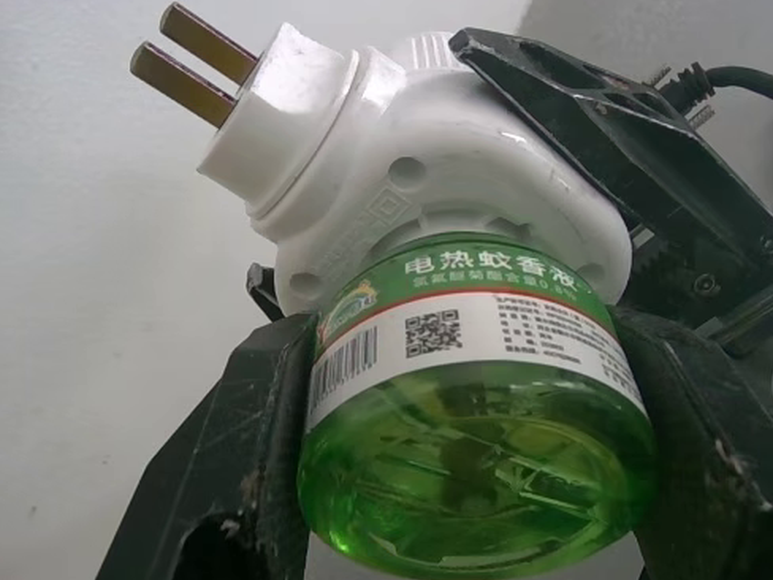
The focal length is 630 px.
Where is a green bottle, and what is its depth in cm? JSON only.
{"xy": [477, 419], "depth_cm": 6.4}
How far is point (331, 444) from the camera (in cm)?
6.8
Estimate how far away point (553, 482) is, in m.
0.072
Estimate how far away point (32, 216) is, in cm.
22.1
